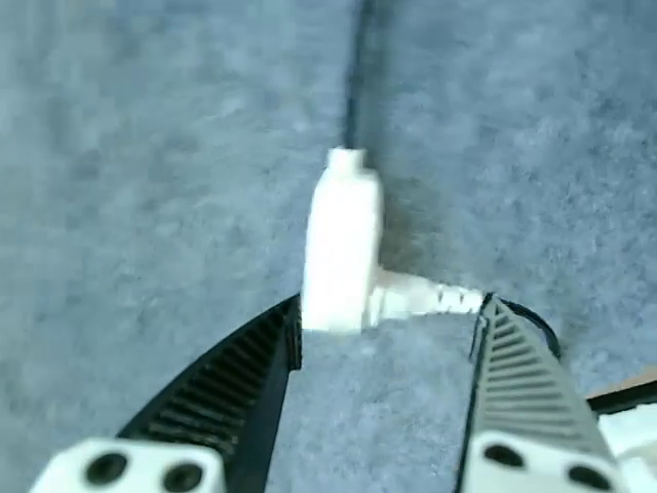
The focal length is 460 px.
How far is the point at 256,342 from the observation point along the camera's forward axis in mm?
112

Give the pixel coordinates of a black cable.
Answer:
[354, 73]

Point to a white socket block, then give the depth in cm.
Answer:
(343, 240), 14.8 cm

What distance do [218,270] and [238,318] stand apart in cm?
2.3

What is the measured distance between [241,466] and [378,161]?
0.11 metres

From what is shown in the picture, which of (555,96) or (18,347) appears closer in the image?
(555,96)

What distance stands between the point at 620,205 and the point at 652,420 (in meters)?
0.09

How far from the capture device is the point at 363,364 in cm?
19.6

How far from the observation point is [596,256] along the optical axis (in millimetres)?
171

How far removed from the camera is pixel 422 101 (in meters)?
0.15

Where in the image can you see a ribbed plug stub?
(426,297)

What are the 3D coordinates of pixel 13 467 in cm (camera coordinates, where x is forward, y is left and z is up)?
(23.6, 16.2, -11.4)

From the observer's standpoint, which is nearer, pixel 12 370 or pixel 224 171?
pixel 224 171

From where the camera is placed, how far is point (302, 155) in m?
0.16

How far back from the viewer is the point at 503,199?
163 millimetres

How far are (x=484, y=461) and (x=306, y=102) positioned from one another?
0.386 ft

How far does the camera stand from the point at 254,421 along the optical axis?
0.09m

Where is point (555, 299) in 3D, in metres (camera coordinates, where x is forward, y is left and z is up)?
(0.179, -0.088, -0.020)

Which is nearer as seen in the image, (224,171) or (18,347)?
(224,171)

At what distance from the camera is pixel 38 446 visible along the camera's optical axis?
0.747ft
